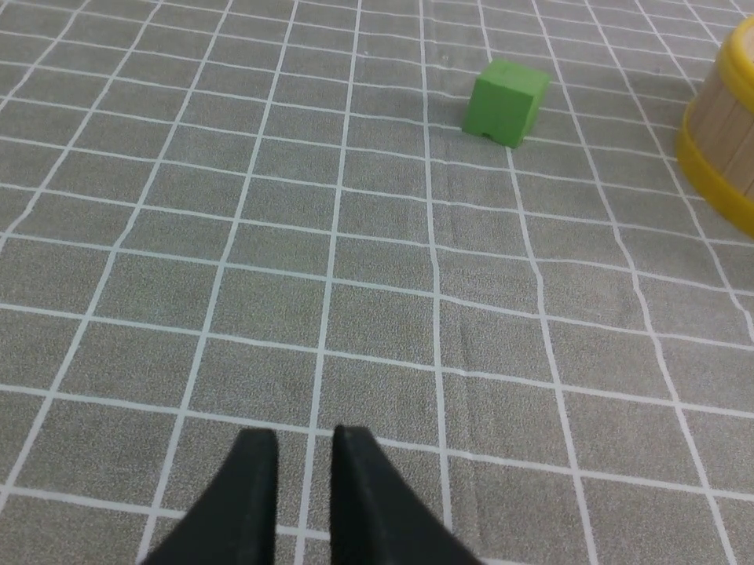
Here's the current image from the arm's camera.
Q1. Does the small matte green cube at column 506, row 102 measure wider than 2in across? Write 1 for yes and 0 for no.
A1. 0

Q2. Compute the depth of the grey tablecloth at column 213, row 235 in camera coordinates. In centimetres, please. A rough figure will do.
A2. Depth: 33cm.

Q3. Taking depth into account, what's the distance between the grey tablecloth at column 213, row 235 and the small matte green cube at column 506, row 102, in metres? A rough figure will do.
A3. Just about 0.20m.

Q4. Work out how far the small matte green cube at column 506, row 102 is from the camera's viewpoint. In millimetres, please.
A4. I'd estimate 409mm.

